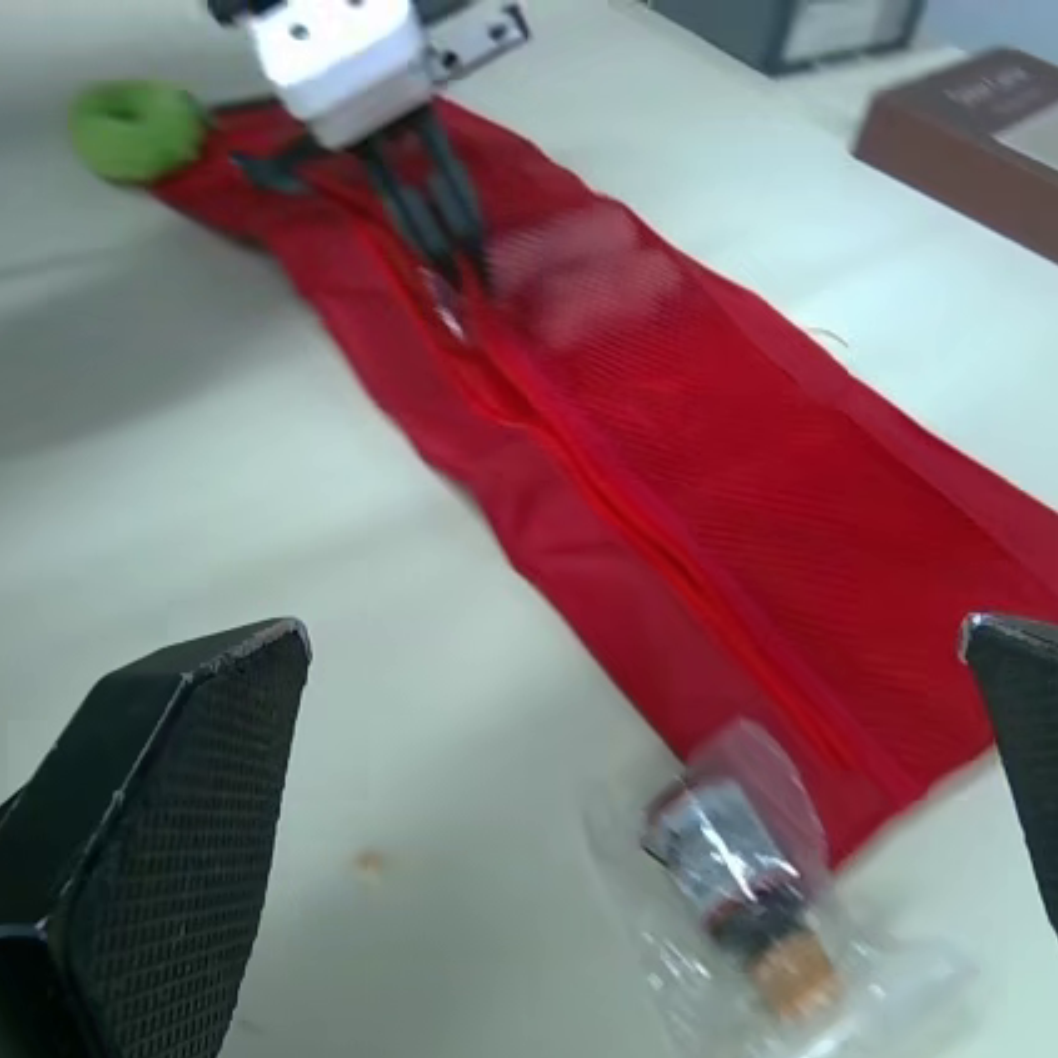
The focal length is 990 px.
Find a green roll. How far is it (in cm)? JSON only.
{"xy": [121, 118], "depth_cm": 45.5}
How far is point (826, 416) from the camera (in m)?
0.389
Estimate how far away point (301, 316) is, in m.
0.405
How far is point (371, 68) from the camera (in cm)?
31.1
